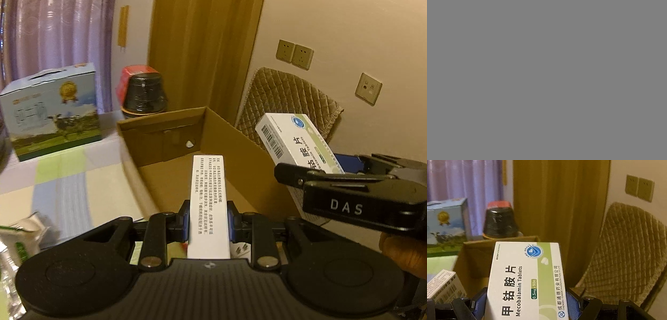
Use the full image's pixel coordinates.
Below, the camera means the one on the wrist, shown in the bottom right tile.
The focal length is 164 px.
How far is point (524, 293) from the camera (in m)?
0.12
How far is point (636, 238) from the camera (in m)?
0.54
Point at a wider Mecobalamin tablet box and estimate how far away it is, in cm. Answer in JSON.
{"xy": [527, 288], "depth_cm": 12.7}
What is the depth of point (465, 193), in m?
1.37
